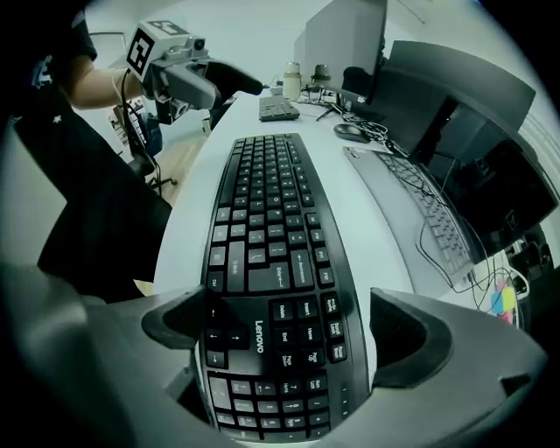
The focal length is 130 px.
Find a keyboard. Give the pixel, then the depth in centimeters. If something is missing from the image, reply "n/a".
=> column 262, row 210, 14.4 cm
